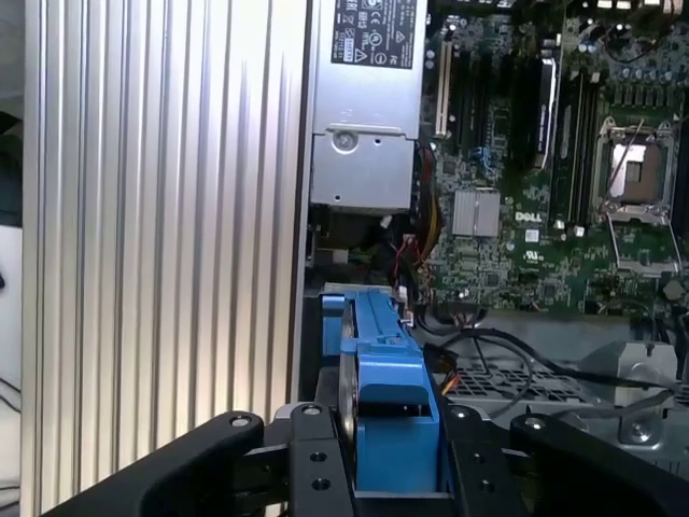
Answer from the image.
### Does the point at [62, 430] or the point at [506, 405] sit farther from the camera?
The point at [62, 430]

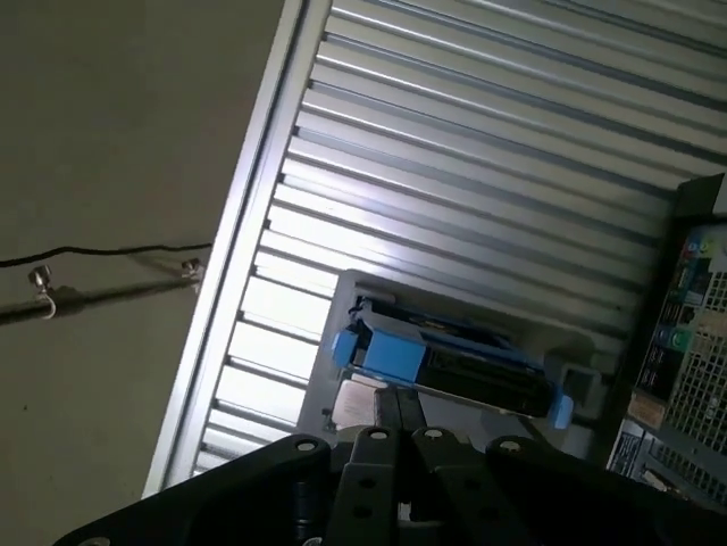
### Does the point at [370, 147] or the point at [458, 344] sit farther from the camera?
The point at [370, 147]

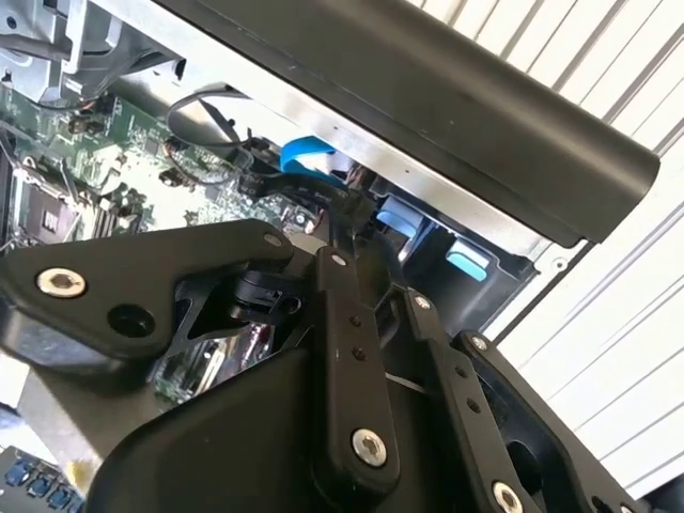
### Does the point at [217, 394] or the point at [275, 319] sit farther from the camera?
The point at [275, 319]

